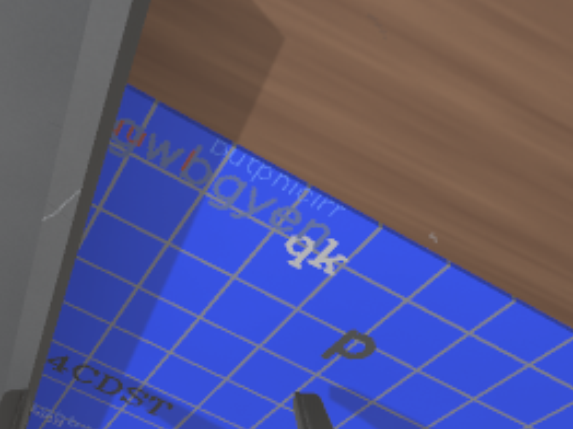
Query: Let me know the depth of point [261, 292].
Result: Estimated at 14.9 centimeters.
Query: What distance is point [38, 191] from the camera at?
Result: Roughly 13.2 centimeters from the viewpoint.
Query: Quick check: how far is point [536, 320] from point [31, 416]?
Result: About 14.2 centimeters.
